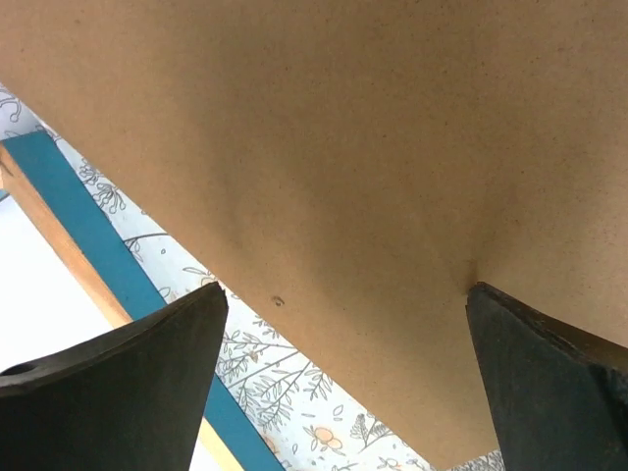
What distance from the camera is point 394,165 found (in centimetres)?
14.0

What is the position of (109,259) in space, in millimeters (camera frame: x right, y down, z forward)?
(-90, 11, 195)

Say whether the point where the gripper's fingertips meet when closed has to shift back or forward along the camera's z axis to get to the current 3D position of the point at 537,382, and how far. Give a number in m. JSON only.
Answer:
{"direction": "back", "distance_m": 0.059}

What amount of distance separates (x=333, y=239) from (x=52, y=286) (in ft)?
0.53

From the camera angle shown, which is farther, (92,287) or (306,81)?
(92,287)

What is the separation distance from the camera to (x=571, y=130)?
0.12 meters

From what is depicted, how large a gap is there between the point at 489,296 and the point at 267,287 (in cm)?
9.3

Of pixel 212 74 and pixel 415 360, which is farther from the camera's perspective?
pixel 415 360

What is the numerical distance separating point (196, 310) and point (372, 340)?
81 mm

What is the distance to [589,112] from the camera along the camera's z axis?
0.11 meters

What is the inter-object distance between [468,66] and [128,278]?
0.17 m

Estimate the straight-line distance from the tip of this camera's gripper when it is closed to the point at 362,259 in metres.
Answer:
0.02

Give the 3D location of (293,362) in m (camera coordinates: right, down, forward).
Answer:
(-0.009, 0.059, 0.198)

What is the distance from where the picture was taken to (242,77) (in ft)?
0.48

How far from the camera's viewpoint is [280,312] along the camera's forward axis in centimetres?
18.7

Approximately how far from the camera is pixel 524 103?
11.8 centimetres

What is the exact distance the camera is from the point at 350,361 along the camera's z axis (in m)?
0.18

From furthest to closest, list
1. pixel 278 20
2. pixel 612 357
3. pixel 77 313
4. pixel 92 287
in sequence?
1. pixel 77 313
2. pixel 92 287
3. pixel 278 20
4. pixel 612 357

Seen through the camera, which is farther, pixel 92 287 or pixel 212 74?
pixel 92 287

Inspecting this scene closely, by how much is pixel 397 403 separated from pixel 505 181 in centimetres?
11.2

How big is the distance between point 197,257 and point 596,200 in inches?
6.03

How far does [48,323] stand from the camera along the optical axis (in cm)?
25.0

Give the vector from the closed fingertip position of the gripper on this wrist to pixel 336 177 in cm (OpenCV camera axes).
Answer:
(-0.3, -4.0, 0.0)

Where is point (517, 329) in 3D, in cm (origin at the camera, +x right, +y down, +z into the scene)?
(5.1, 2.3, 10.1)

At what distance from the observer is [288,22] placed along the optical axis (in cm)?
13.2

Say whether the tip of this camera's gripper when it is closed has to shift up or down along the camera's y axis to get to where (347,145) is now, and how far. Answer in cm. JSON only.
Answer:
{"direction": "up", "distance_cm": 5.0}

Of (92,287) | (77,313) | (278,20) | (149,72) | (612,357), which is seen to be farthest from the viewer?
(77,313)
